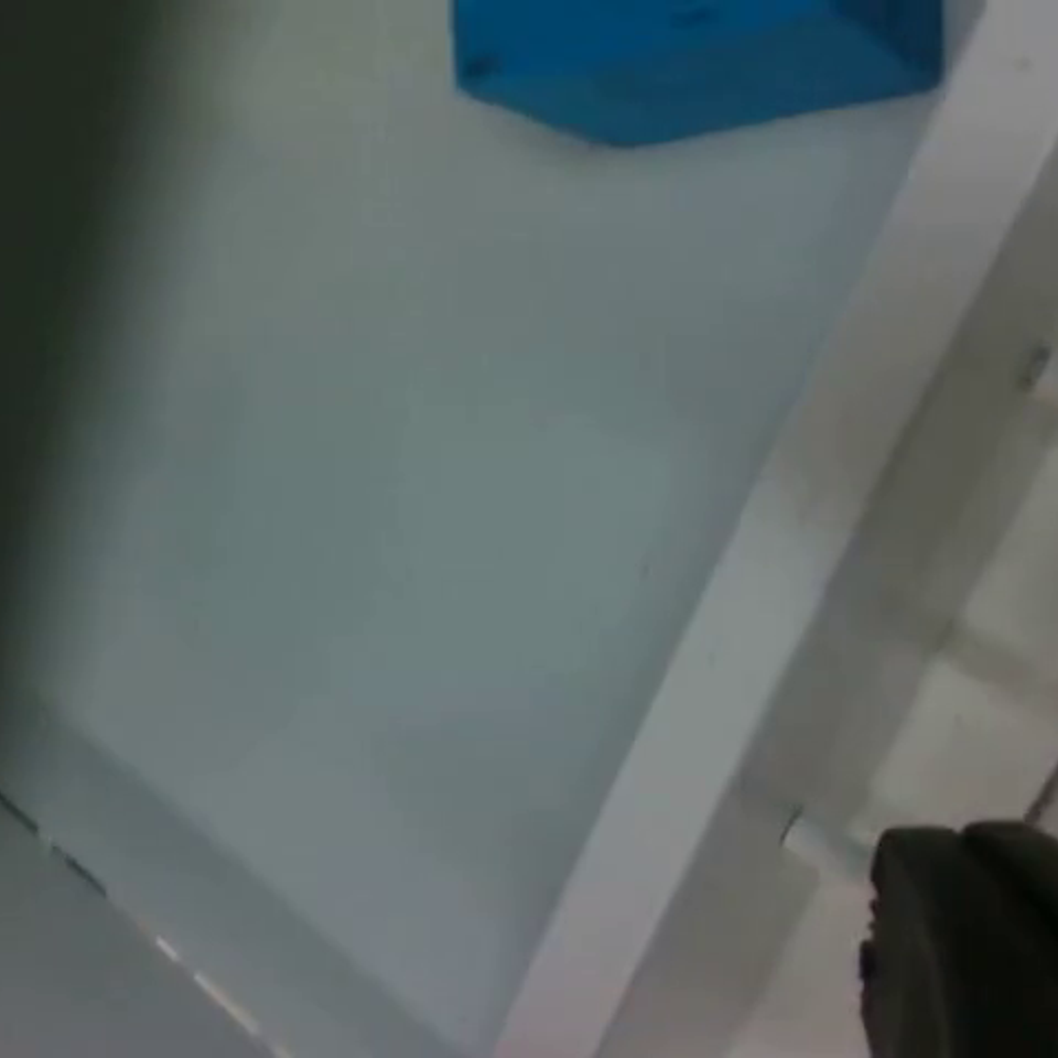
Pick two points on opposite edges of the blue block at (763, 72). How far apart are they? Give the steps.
True span ≈ 6.7 cm
Edge pixels: (455, 72), (940, 72)
Span in the image = 940 - 455 = 485 px
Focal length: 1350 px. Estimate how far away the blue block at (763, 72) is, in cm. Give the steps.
Distance from the camera = focal length × true span / span in the image = 1350 × 6.7 / 485 = 18.6 cm
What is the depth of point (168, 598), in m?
0.297
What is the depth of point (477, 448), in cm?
25.5
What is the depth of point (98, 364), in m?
0.306
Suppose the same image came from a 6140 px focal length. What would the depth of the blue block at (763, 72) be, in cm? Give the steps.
Distance from the camera = focal length × true span / span in the image = 6140 × 6.7 / 485 = 84.8 cm
